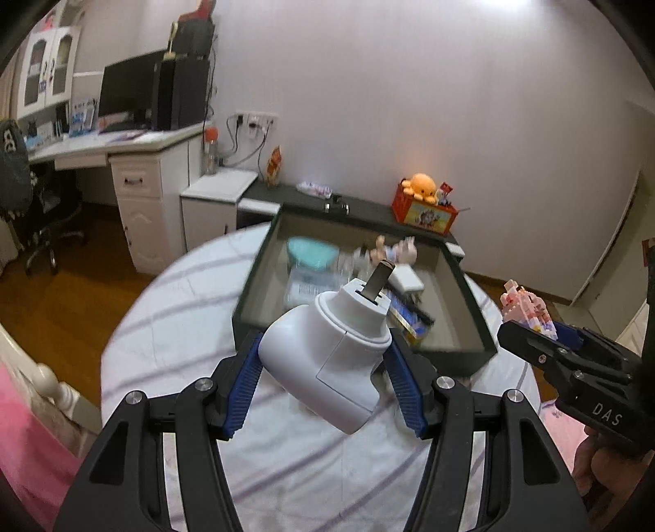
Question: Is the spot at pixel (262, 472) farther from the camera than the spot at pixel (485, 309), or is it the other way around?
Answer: spot at pixel (485, 309)

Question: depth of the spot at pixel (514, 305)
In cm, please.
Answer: 12.8

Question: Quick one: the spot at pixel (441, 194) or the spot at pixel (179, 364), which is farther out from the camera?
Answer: spot at pixel (441, 194)

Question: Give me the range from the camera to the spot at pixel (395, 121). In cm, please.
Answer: 113.9

